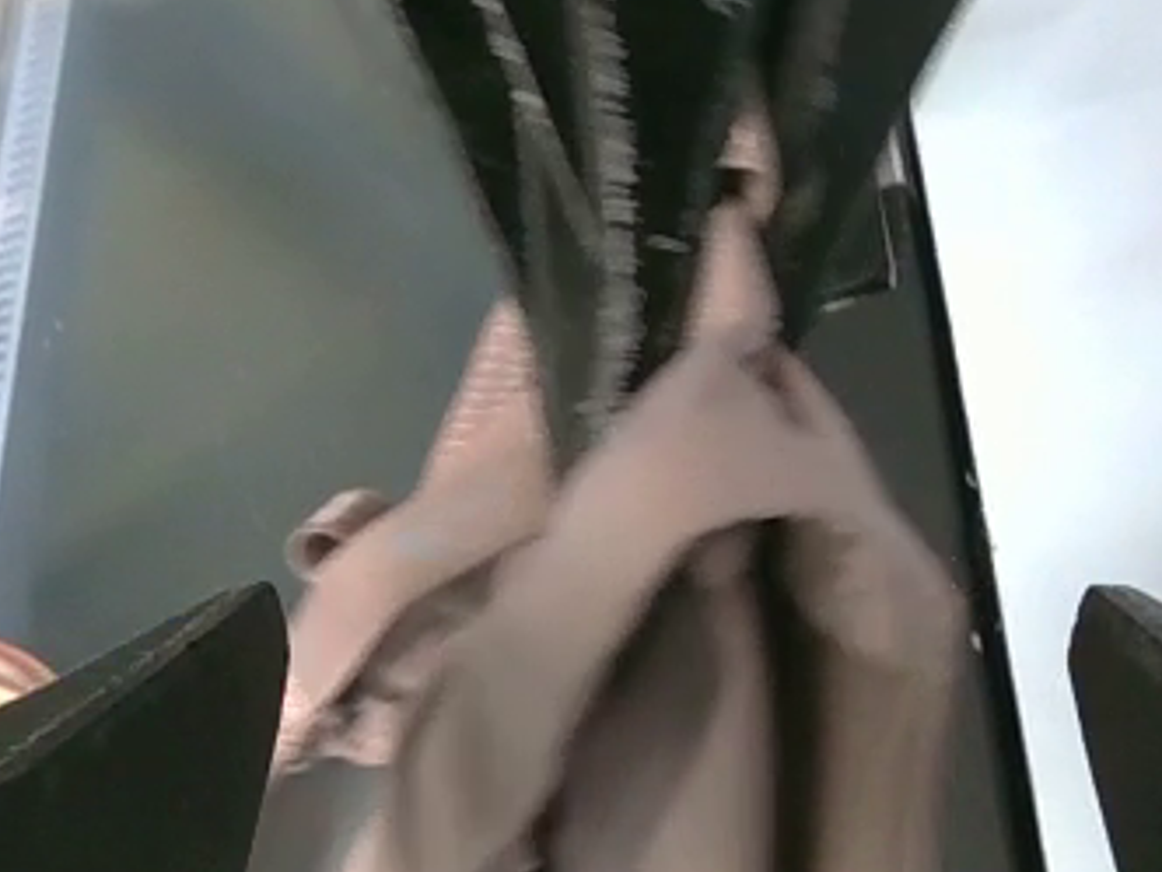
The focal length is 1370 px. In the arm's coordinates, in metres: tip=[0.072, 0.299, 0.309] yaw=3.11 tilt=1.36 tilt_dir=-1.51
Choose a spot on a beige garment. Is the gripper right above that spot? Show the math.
Beige garment: pixel (652, 684)
Spot straight below the gripper: (655, 593)
Error right in the picture ≈ 0.001 m
Error up in the picture ≈ -0.011 m
Picture right, in the arm's axes = (cos(yaw), sin(yaw)) = (cos(3.11), sin(3.11)) = (-1.000, 0.032)
Picture up, in the arm's axes = (-sin(yaw), cos(yaw)) = (-0.032, -1.000)
Move = error right · picture right + error up · picture up = 0.001 · (-1.000, 0.032) + (-0.011) · (-0.032, -1.000) = (-0.001, 0.011) m
Goal = tip + move = (0.072, 0.299) + (-0.001, 0.011) = (0.071, 0.310) m
Distance to move = √((-0.001)² + 0.011²) = 0.011 m
Lined up (within 0.02 m)? 0.011 < 0.02, so yes
